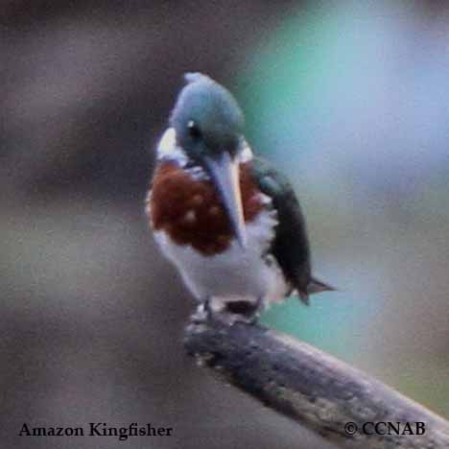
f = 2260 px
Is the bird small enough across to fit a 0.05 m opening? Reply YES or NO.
NO.

